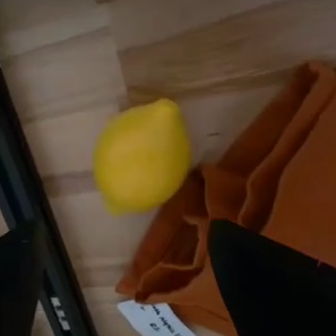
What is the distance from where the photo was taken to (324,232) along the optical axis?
0.596ft

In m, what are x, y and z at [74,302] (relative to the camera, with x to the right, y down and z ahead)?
(-0.057, 0.083, 0.216)

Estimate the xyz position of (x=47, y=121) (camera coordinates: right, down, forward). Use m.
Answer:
(-0.061, -0.024, 0.181)

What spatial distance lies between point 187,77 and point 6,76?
0.09 meters

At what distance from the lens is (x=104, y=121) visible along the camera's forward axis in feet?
0.59

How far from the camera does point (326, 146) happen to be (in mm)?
166

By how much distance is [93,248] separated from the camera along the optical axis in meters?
0.21

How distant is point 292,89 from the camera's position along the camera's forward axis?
0.17 meters

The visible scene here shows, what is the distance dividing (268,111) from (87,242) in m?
0.12

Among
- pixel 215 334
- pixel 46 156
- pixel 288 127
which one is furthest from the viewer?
pixel 215 334

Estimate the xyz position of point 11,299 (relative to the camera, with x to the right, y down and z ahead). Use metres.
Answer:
(-0.032, 0.028, 0.071)

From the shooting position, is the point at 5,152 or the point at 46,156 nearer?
the point at 5,152

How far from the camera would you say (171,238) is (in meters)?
0.20

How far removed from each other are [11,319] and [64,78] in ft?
0.41

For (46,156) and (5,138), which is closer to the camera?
(5,138)

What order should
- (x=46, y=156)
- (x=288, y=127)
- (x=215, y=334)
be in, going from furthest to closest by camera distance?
(x=215, y=334), (x=46, y=156), (x=288, y=127)

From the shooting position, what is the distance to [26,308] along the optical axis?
0.268 feet

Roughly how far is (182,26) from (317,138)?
0.07 meters

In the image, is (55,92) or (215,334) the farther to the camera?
(215,334)

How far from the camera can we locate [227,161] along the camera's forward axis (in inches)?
7.25

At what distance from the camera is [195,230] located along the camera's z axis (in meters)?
0.20

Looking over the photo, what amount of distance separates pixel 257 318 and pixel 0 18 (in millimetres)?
160

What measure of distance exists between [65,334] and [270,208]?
5.92 inches
